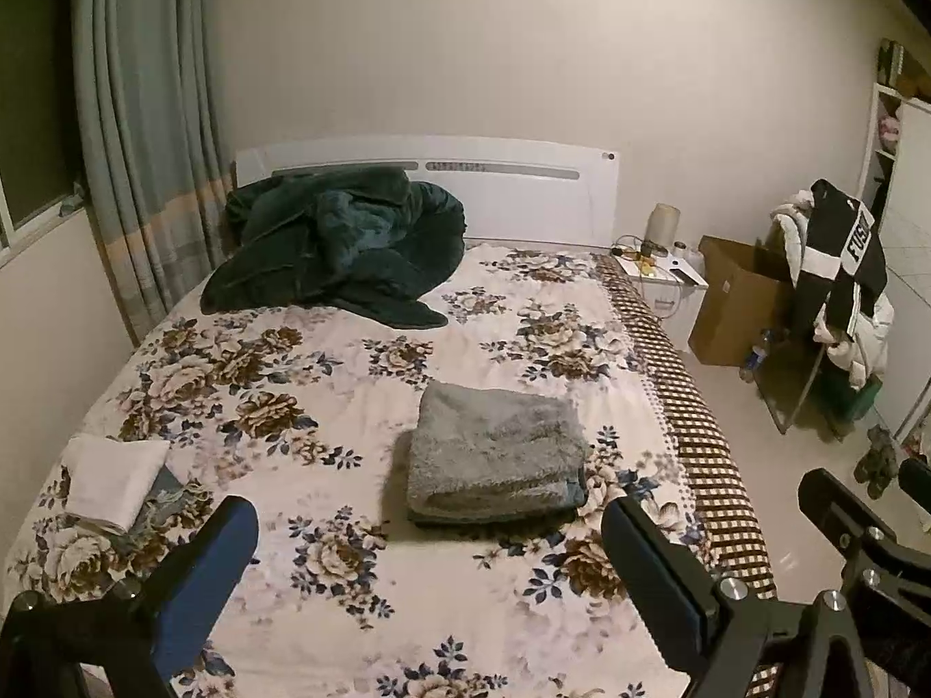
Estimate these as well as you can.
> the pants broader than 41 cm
nope
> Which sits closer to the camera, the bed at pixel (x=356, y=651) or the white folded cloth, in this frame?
the bed
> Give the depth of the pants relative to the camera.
67.3 cm
